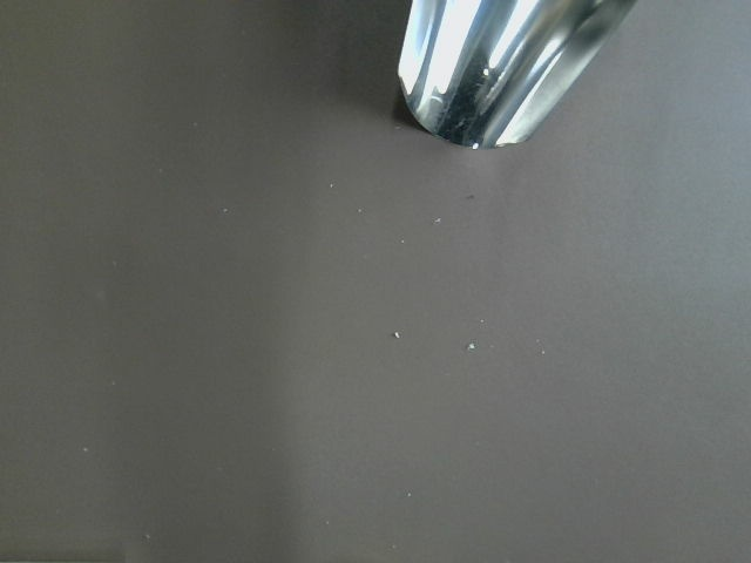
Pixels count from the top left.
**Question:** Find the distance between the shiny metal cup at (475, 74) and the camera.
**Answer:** 9.8 inches.

